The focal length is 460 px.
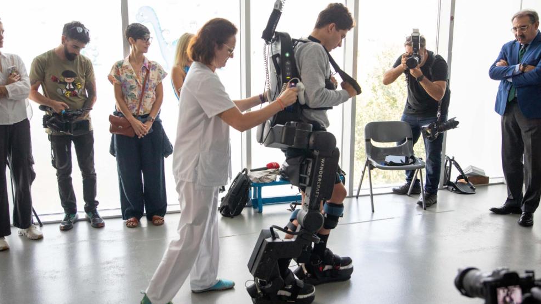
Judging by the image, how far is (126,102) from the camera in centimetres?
374

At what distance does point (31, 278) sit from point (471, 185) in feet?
14.3

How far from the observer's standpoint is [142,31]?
363 cm

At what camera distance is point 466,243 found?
11.3 ft

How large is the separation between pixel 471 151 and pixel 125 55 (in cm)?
406

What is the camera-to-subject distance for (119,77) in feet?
12.1

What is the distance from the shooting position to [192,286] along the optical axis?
2.61 meters

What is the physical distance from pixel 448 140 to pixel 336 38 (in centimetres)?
324

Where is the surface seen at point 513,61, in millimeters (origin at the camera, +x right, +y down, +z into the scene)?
(2112, -783, 3972)

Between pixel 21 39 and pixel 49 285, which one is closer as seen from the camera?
pixel 49 285

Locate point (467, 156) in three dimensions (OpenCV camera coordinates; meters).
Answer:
(2.37, 0.06, 5.48)

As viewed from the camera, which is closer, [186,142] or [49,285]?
[186,142]

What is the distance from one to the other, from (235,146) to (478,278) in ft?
11.9

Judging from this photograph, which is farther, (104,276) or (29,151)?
(29,151)

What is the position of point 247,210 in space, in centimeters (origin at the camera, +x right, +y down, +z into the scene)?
(-22, 56, 437)

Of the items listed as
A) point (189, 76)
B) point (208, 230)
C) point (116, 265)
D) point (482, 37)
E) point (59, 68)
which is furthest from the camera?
point (482, 37)

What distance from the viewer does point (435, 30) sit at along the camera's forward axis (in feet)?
16.5

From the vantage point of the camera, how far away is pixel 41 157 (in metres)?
3.99

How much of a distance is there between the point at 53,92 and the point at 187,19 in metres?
1.32

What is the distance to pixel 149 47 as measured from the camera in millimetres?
3848

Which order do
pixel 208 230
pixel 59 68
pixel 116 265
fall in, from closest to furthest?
pixel 208 230, pixel 116 265, pixel 59 68

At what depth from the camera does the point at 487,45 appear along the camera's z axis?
524 cm

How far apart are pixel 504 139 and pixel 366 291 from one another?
2313 millimetres
